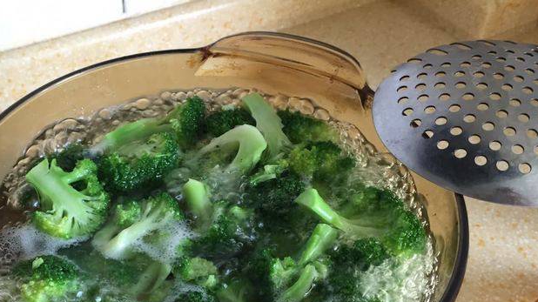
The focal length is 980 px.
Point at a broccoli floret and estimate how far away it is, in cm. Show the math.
Location: (373, 218)
Edges: (299, 195), (425, 235)
Apparent size = √((425 − 299)² + (235 − 195)²) = 132 px
True size ≈ 6.7 cm
Depth = focal length × true size / apparent size = 980 × 6.7 / 132 = 49.7 cm
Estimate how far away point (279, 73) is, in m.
0.541
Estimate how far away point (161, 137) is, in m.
0.524
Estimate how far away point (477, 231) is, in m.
0.645
